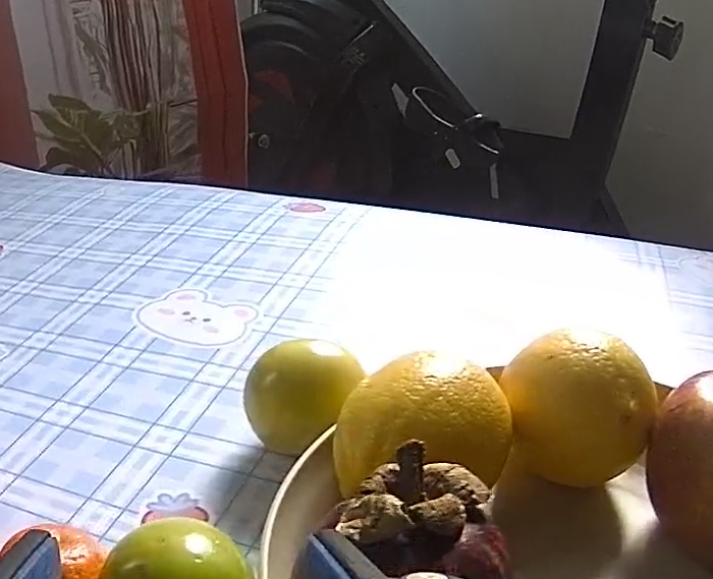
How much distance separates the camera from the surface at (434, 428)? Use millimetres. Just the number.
230

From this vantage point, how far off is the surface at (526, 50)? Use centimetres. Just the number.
130.4

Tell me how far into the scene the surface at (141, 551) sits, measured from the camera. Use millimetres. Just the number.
186

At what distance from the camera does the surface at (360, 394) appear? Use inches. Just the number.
9.6

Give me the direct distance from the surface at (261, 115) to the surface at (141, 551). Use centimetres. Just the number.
121.6

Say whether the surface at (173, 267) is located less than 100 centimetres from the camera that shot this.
yep

